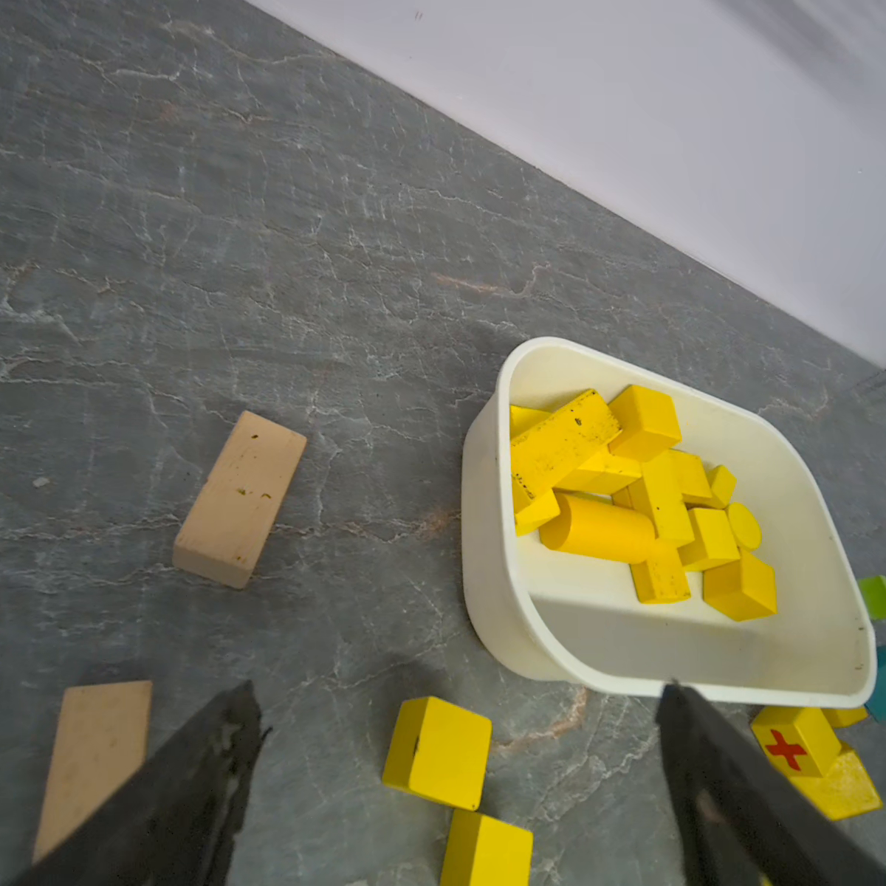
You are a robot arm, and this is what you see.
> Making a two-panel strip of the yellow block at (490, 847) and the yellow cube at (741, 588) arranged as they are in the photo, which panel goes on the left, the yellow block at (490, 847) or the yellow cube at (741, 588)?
the yellow block
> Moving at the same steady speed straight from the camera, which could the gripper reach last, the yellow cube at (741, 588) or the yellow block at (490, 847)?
the yellow cube
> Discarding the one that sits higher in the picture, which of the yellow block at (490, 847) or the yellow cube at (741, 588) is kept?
the yellow block
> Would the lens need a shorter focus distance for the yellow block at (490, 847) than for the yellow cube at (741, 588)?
yes
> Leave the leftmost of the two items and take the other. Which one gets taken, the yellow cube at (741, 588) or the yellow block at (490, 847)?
the yellow cube
